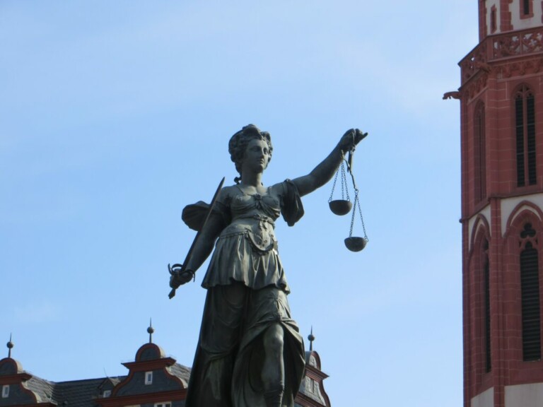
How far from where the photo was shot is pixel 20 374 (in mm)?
52062

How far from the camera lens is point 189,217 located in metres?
12.9

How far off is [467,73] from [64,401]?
2938 cm

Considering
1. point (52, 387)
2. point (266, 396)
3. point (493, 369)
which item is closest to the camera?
point (266, 396)

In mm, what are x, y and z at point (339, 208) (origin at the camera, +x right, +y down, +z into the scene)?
(516, 40, 13203)

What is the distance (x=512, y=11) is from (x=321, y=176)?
6295cm

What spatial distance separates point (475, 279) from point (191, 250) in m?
61.5

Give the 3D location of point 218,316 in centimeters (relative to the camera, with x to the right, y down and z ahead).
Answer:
(-38, 80, 1233)

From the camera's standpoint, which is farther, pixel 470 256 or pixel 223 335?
pixel 470 256

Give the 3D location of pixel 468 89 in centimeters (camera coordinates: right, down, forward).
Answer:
(847, -491, 7512)

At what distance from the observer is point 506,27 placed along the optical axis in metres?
73.7

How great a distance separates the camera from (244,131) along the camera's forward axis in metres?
13.0

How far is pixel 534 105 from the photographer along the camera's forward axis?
7319 cm

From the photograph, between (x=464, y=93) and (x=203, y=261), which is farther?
(x=464, y=93)

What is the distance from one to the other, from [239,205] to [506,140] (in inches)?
2408

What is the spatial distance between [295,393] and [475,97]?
208ft

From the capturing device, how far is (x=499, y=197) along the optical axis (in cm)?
7200

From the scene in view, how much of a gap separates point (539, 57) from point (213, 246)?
6108 cm

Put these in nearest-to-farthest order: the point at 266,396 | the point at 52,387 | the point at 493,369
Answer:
the point at 266,396
the point at 52,387
the point at 493,369

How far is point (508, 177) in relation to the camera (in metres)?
72.6

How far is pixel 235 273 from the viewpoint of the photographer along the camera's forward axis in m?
12.2

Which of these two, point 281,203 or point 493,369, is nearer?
point 281,203

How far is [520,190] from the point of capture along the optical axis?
7212 cm
